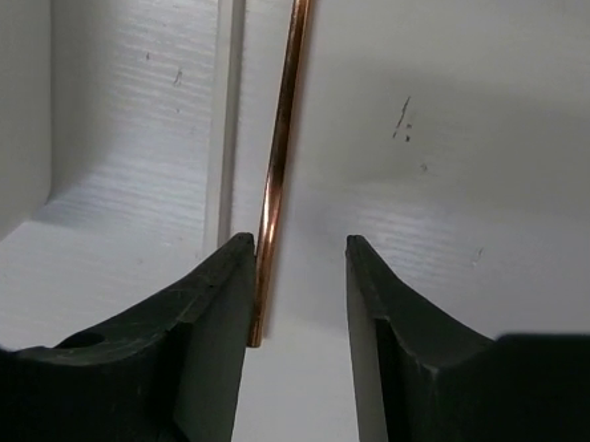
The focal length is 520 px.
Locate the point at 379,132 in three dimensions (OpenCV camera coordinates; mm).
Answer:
(26, -27, 158)

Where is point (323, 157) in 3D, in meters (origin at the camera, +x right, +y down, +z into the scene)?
(0.009, -0.020, 0.164)

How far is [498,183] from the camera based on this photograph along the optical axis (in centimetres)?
16.1

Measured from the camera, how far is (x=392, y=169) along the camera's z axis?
163 millimetres

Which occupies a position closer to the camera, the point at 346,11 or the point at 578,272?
the point at 346,11

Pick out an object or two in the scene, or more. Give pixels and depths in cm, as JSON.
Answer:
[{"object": "pale thin stick", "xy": [230, 64], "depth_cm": 15.5}, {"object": "copper chopstick", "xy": [287, 117], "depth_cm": 16.0}]

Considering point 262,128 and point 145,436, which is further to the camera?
point 262,128

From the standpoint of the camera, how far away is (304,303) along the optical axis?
0.626 feet

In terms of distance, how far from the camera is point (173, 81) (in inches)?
6.28

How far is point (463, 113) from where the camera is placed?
0.500 feet

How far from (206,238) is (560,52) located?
4.95 inches

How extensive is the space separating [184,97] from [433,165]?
81 millimetres

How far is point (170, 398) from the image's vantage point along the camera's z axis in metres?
0.076

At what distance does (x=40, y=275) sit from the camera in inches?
7.89

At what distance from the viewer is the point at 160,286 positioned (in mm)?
196

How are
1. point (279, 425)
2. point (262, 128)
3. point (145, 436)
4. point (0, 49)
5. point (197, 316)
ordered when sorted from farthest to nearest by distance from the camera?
1. point (279, 425)
2. point (262, 128)
3. point (0, 49)
4. point (197, 316)
5. point (145, 436)

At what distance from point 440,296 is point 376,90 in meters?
0.076

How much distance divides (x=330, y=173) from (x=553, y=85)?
71 mm
